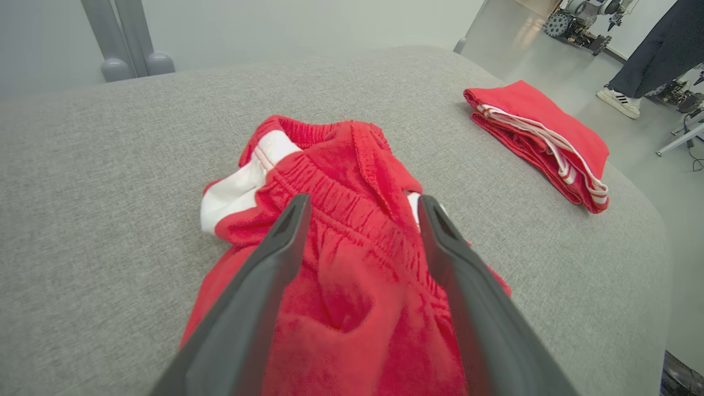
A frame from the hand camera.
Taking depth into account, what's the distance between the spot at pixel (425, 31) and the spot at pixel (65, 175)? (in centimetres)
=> 92.7 centimetres.
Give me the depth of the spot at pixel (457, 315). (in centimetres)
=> 6.9 centimetres.
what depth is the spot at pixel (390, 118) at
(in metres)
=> 0.271 metres.
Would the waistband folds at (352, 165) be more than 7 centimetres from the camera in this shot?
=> Yes.
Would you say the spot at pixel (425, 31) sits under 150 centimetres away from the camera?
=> Yes.
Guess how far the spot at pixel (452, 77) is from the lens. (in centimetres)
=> 39.3 centimetres.
